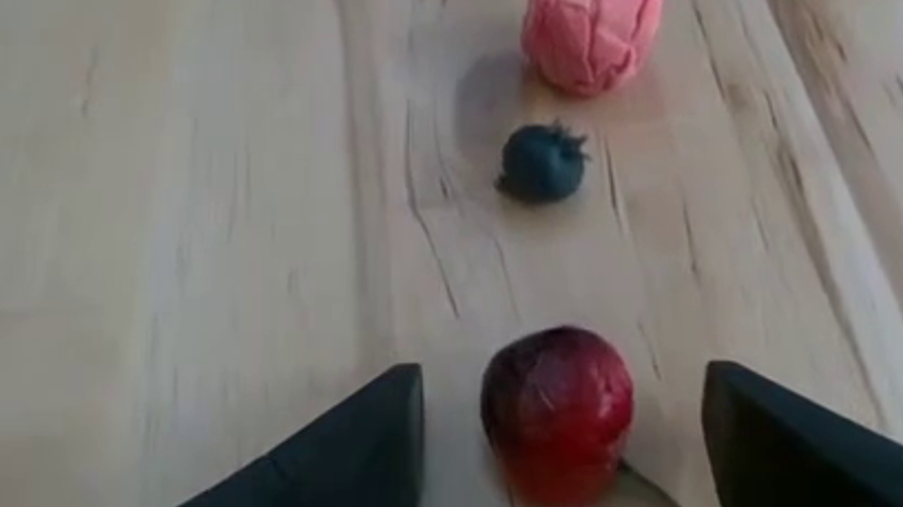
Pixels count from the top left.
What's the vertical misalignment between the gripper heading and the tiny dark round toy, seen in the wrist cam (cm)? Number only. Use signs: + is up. +3.0
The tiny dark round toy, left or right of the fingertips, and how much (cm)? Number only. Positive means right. -0.4
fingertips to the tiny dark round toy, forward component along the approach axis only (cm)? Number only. 3.4
